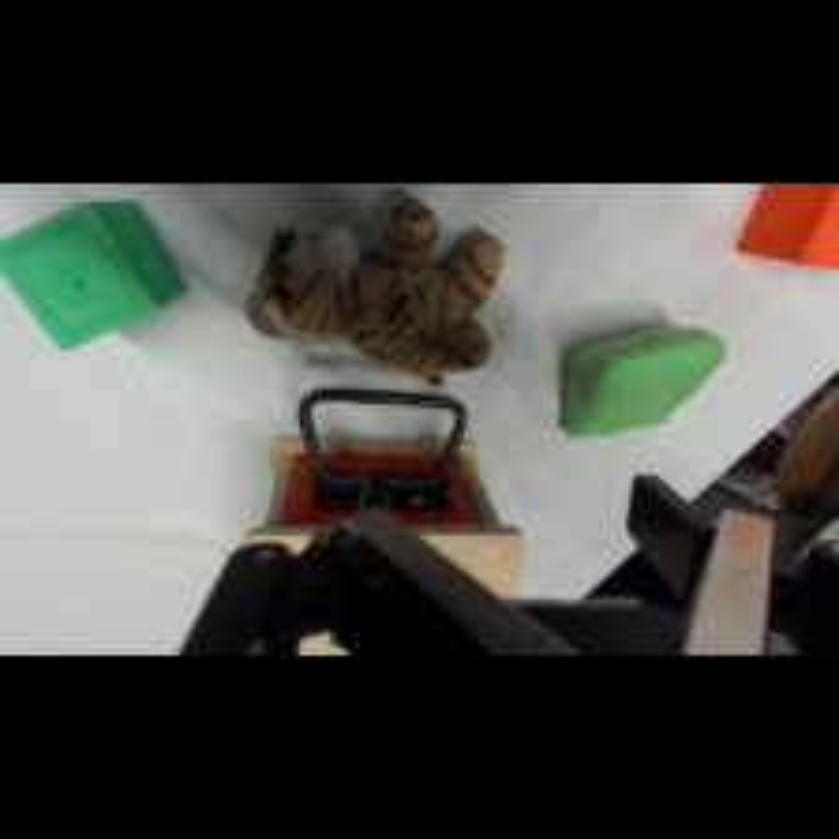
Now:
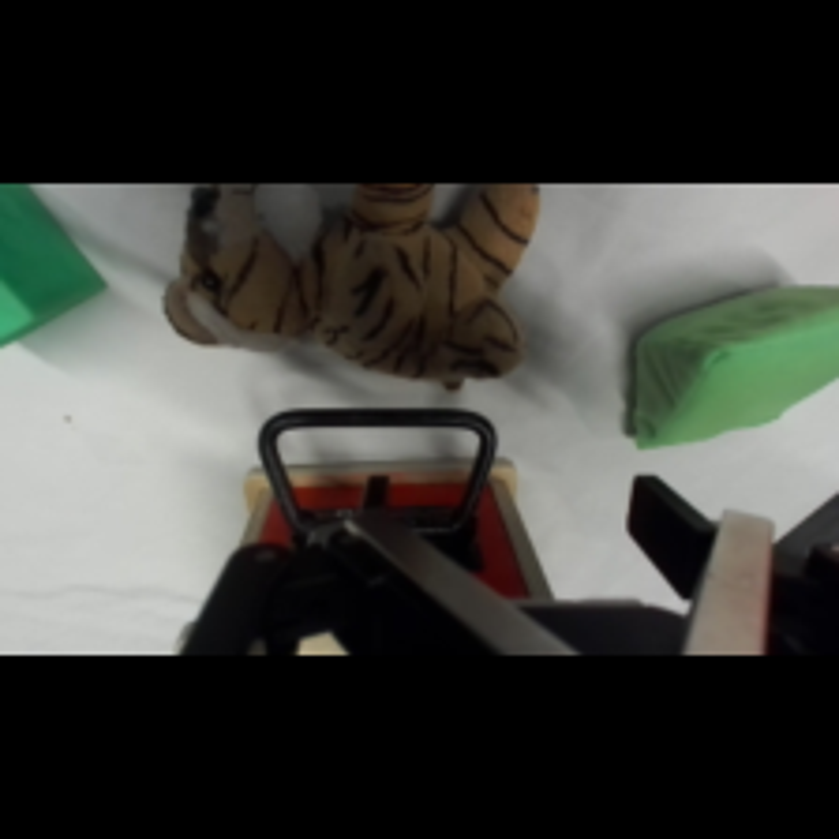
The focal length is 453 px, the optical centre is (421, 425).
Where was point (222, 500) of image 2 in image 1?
[250, 462]
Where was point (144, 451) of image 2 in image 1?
[194, 418]
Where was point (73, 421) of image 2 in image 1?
[142, 391]
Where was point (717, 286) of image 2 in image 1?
[623, 322]
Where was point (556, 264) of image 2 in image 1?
[514, 298]
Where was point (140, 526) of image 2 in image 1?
[180, 480]
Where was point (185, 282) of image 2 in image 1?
[261, 293]
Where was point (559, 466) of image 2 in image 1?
[511, 448]
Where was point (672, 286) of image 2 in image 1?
[593, 320]
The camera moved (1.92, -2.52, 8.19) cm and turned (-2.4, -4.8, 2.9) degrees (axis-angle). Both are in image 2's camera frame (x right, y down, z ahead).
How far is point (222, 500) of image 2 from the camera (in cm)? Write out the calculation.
Same point in image 1: (250, 462)
Lens distortion: small
Without the rotation = (250, 462) rotated by (2.4, 4.8, -2.9) degrees = (294, 450)
Disparity in x = 294 − 222 = 72 px
Pixels from centre = 294 − 421 = -127 px
Depth = (focal length × move right − pixels from centre × move ahead) / disparity = (453 × 1.92 − (-127) × 8.19) / 72 = (869.76 − (-1040.13)) / 72 = 1909.89 / 72 = 26.5 cm
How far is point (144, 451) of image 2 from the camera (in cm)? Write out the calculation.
Same point in image 1: (194, 418)
Lens distortion: small
Without the rotation = (194, 418) rotated by (2.4, 4.8, -2.9) degrees = (239, 410)
Disparity in x = 239 − 144 = 95 px
Pixels from centre = 239 − 421 = -182 px
Depth = (focal length × move right − pixels from centre × move ahead) / disparity = (453 × 1.92 − (-182) × 8.19) / 95 = (869.76 − (-1490.58)) / 95 = 2360.34 / 95 = 24.8 cm
